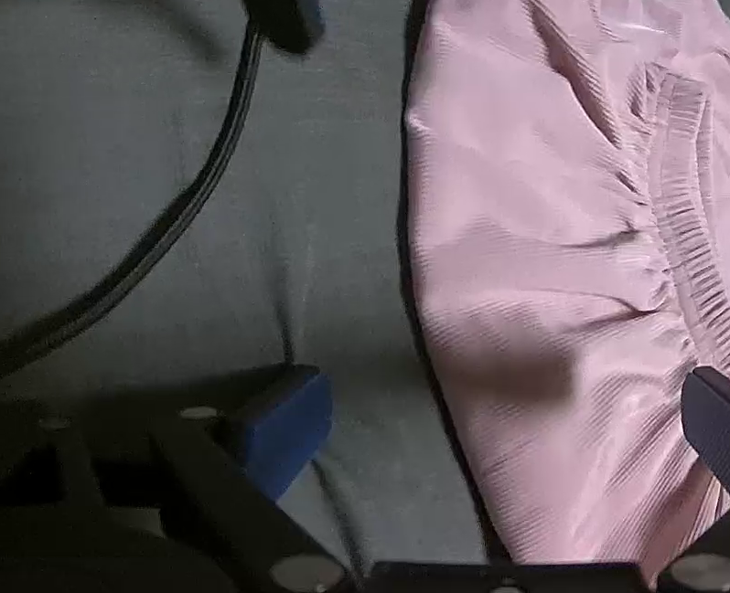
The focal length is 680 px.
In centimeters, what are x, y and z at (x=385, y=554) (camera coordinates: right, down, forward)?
(0.3, 5.7, 14.5)

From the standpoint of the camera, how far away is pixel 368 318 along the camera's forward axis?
0.515 ft

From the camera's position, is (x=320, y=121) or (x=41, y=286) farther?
(x=320, y=121)

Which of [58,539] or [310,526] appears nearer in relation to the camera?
[58,539]

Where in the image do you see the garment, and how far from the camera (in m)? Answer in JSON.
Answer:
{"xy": [568, 225], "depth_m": 0.178}

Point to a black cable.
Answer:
(128,261)

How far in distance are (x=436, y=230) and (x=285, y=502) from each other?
0.07 metres

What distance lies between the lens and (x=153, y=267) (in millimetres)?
130

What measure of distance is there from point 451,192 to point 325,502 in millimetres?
82

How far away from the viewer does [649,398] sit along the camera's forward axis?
0.562 feet

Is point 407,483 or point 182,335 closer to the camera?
point 182,335

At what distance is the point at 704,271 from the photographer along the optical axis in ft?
0.64

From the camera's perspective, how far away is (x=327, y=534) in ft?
0.46

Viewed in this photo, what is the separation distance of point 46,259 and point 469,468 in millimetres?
108

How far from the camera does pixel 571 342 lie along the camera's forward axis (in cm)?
16.7

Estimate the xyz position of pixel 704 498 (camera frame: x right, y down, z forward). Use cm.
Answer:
(9.5, 6.1, 17.4)

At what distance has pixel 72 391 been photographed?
115 millimetres

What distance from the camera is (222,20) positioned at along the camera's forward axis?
0.15 m

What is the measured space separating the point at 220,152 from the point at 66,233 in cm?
4.0
